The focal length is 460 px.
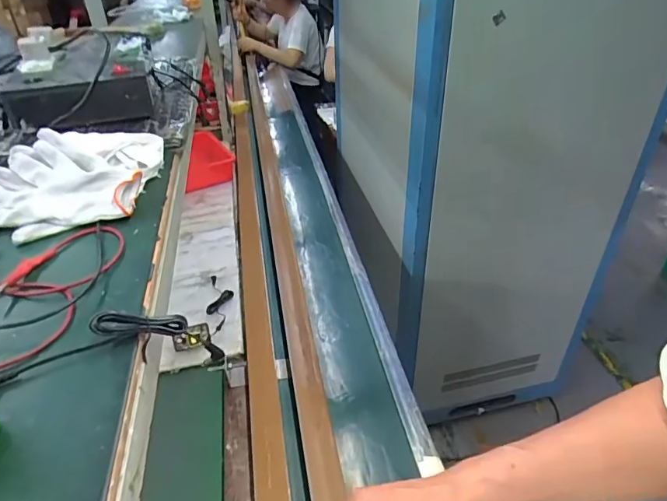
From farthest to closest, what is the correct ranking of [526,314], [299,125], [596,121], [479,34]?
[299,125] → [526,314] → [596,121] → [479,34]

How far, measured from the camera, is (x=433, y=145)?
1127mm

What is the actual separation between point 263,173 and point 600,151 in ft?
3.46

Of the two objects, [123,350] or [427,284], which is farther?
[427,284]

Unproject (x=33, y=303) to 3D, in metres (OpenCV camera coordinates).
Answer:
(-0.280, 0.049, 0.433)

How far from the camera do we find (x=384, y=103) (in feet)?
3.93

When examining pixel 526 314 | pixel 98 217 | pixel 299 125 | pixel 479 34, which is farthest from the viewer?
pixel 299 125

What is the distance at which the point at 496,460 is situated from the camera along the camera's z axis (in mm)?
392

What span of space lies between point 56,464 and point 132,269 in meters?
0.20

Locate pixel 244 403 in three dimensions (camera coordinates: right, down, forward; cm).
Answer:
(-16.7, 28.6, 87.8)

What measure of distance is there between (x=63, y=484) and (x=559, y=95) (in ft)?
3.67

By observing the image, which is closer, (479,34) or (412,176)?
(479,34)

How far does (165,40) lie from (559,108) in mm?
1173

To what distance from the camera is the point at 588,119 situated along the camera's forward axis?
1.11 m

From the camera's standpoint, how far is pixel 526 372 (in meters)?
1.65

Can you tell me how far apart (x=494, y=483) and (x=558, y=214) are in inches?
44.63

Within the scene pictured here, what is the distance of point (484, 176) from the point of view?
118.0cm

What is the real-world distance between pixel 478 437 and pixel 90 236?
5.263 feet

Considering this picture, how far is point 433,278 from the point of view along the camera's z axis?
1.28m

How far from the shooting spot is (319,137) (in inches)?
79.96

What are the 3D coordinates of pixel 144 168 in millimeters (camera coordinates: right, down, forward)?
(-248, -108, 601)

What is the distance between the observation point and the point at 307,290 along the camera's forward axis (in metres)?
1.11

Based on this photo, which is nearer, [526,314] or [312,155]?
[526,314]
